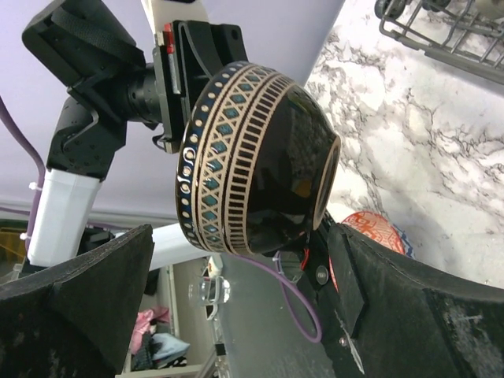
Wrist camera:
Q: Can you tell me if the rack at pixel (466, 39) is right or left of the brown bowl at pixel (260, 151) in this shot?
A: right
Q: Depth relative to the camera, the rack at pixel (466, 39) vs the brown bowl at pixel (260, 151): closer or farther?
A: farther
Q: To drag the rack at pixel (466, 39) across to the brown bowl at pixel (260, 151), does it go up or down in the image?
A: down
